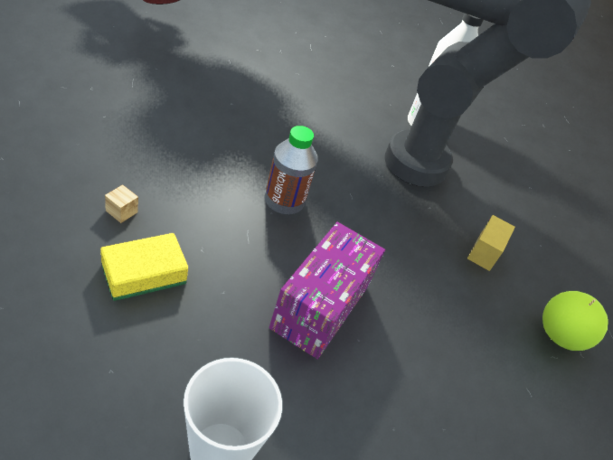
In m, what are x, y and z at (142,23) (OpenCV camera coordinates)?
(-0.293, -0.369, 1.083)

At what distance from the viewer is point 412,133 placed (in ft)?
3.004

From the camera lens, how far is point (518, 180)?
1006mm

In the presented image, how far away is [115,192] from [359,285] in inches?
12.94

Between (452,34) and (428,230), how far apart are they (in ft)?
1.002

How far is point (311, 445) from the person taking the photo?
0.627m

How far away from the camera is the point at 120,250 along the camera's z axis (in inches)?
27.54

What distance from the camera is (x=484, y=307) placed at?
2.639 ft

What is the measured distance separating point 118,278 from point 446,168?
20.28 inches

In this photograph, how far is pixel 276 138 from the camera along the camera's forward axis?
3.103 ft

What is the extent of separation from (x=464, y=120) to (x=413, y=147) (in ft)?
0.713

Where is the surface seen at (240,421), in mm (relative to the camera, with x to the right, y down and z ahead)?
(-65, 191, 606)

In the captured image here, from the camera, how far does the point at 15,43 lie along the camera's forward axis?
0.967 metres

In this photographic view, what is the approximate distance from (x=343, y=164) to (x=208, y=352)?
0.392 m

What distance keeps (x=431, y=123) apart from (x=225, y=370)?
498 millimetres

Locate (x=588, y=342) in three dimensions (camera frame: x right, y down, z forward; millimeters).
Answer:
(341, 136, 746)

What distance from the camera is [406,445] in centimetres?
65.0

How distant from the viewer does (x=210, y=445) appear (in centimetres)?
49.9
